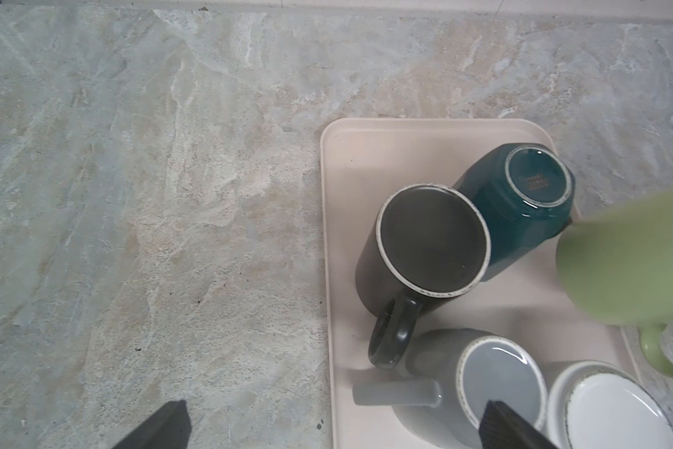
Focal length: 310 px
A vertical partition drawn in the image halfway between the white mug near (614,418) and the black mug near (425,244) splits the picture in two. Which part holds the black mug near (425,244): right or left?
left
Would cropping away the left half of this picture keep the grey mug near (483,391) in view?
yes
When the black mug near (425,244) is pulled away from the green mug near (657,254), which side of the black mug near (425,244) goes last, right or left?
right
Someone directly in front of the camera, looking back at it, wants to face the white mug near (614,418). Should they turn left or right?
left
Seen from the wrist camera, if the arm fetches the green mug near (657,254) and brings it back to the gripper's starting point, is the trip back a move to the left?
yes
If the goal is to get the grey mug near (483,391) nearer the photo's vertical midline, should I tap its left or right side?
right
